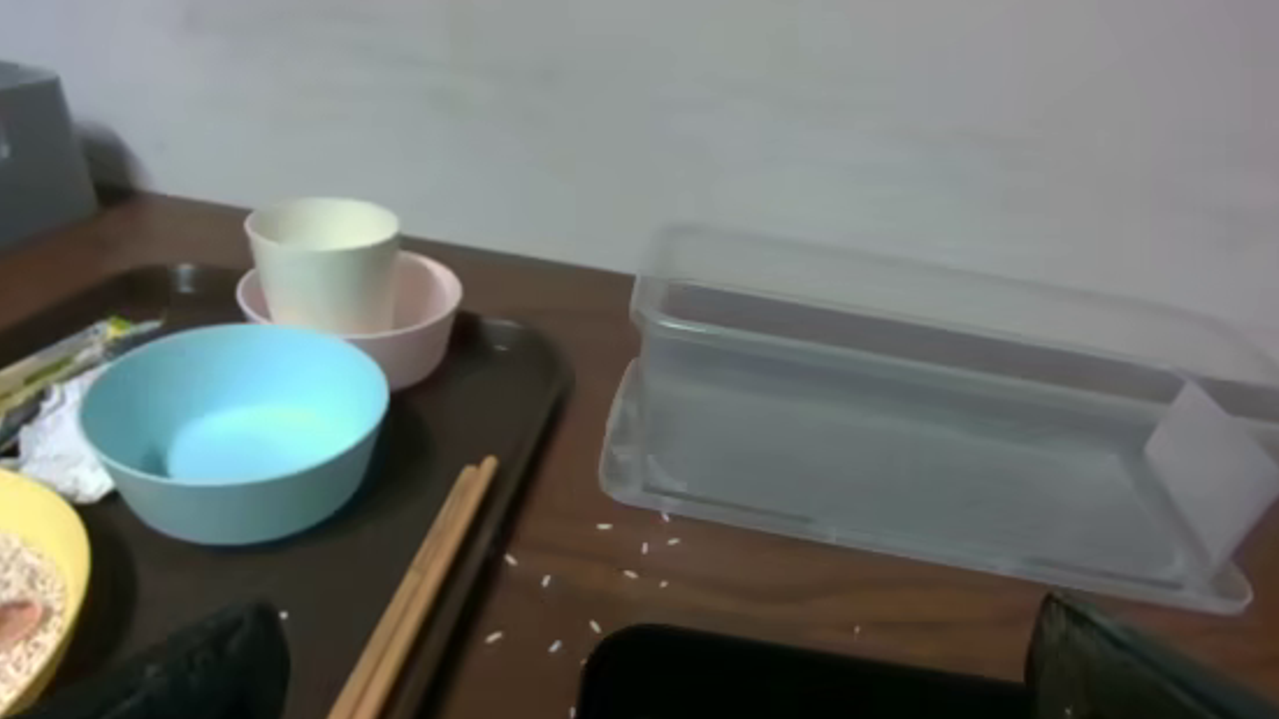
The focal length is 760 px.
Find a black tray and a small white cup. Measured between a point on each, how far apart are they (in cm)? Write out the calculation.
Black tray: at (477, 411), depth ≈ 41.8 cm
Small white cup: at (312, 281), depth ≈ 37.2 cm
Gap across the image ≈ 9.7 cm
Depth gap = 41.8 - 37.2 = 4.6 cm
Distance = √(gap across the image² + depth gap²) = √(9.7² + 4.6²) = 10.7 cm
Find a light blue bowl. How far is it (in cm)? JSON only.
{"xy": [235, 411], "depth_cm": 36.1}
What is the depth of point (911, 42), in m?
0.513
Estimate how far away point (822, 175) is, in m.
0.565
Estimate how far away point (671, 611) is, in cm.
31.8
